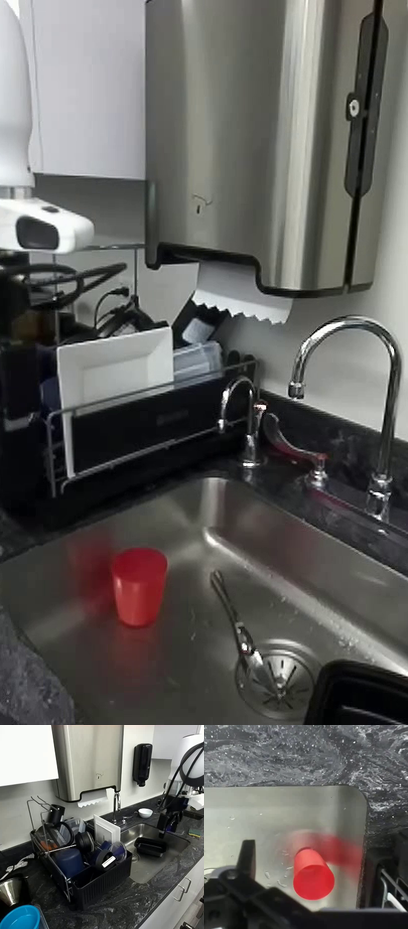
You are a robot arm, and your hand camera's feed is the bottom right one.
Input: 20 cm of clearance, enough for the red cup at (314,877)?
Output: yes
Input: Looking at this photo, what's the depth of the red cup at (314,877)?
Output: That's 19.1 in.
